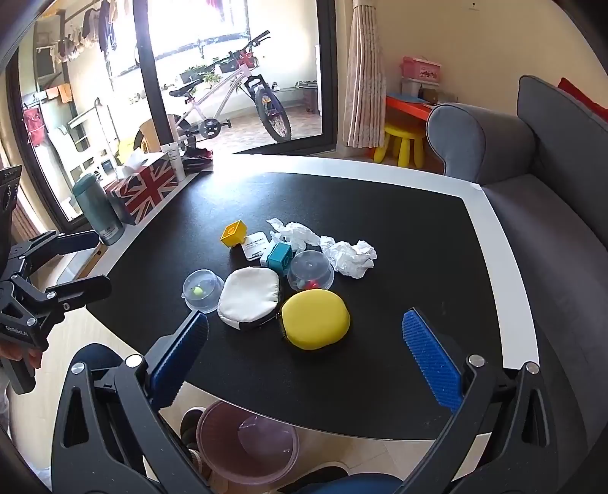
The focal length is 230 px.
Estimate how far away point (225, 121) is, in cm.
153.6
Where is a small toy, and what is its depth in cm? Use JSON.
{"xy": [235, 234], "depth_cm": 33.0}
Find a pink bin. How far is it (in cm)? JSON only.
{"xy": [418, 69], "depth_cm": 100.6}
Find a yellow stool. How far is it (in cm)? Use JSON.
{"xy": [402, 134], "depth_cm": 119.7}
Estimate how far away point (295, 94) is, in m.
2.337
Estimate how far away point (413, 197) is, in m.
0.422
